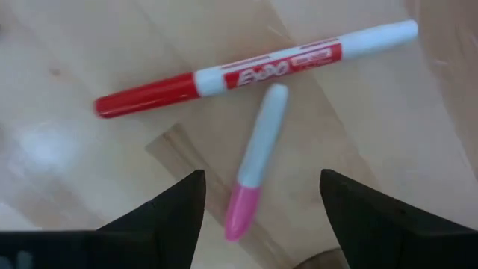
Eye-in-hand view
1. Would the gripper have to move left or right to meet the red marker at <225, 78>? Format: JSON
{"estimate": "left"}
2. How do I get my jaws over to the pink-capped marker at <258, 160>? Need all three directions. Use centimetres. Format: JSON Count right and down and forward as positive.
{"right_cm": -0.2, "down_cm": -0.3, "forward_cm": 1.1}
